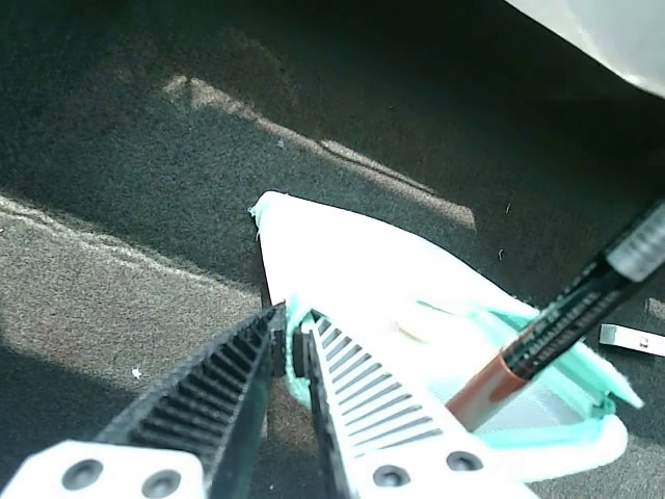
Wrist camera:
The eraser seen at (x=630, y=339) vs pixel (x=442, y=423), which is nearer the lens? Pixel (x=442, y=423).
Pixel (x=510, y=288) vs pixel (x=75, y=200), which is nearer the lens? Pixel (x=75, y=200).
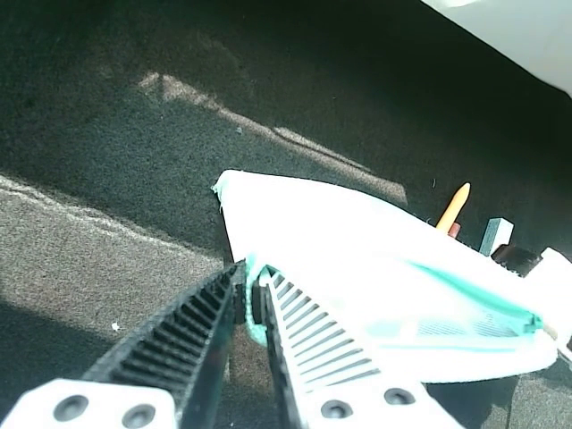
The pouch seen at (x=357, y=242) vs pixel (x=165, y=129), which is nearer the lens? The pouch seen at (x=357, y=242).
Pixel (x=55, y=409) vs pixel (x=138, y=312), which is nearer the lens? Pixel (x=55, y=409).
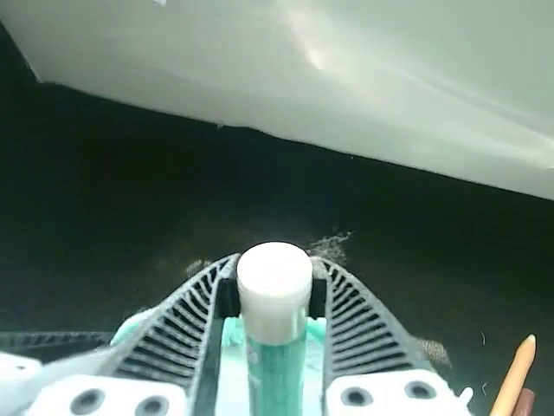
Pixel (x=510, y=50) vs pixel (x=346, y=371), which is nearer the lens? Pixel (x=346, y=371).
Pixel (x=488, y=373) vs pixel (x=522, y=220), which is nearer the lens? Pixel (x=488, y=373).
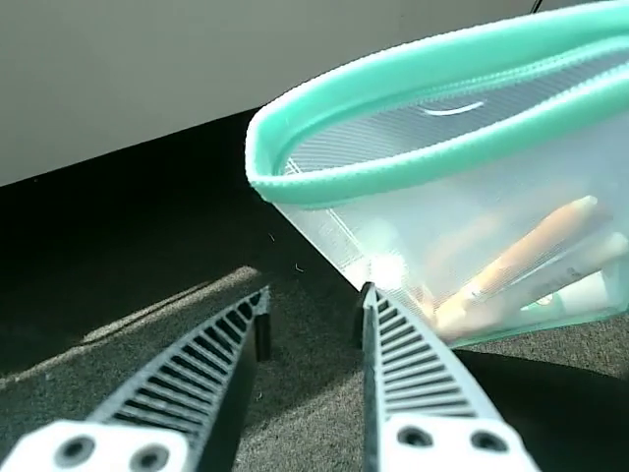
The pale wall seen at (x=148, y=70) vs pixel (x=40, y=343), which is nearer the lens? Pixel (x=40, y=343).
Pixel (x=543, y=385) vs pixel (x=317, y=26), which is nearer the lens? Pixel (x=543, y=385).
